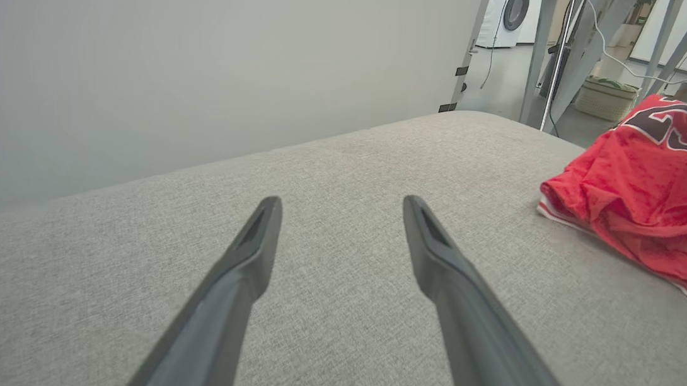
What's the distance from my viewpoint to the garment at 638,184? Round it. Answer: About 0.29m
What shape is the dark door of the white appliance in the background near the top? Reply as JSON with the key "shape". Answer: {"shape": "round"}
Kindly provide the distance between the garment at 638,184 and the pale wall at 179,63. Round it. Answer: About 0.56m
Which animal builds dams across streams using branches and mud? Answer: Beavers build dams across streams using branches and mud.
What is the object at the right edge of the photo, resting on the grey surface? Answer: It is a crumpled red piece of fabric with black and white markings, which looks like a sports jersey.
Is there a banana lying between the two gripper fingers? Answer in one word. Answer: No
